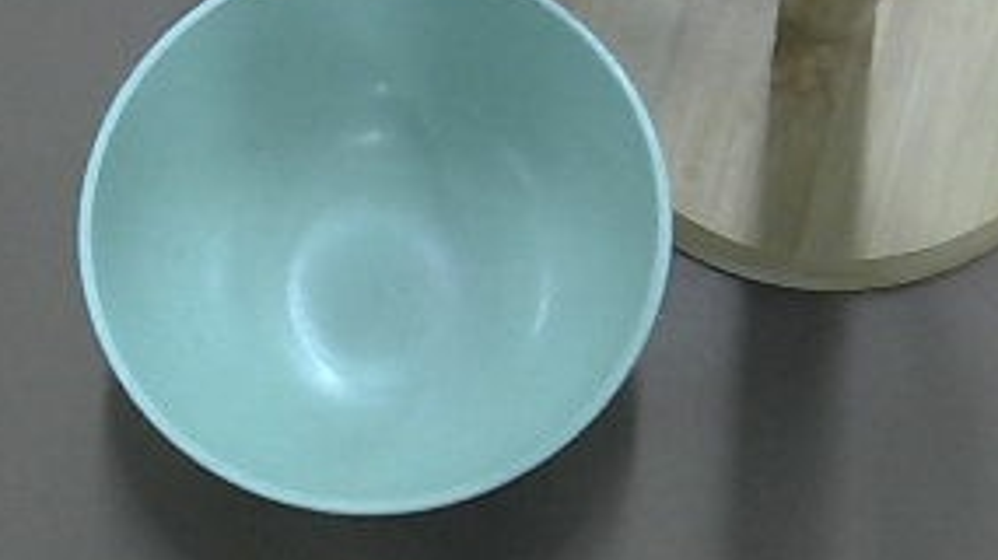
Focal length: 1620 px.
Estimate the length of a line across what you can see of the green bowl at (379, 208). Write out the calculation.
Actual size ≈ 13.4 cm
Opposite edges: (82, 231), (670, 231)
Size in pixels = 670 − 82 = 588 px
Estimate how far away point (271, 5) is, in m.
0.386
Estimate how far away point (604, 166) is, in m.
0.382
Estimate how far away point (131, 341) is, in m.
0.372
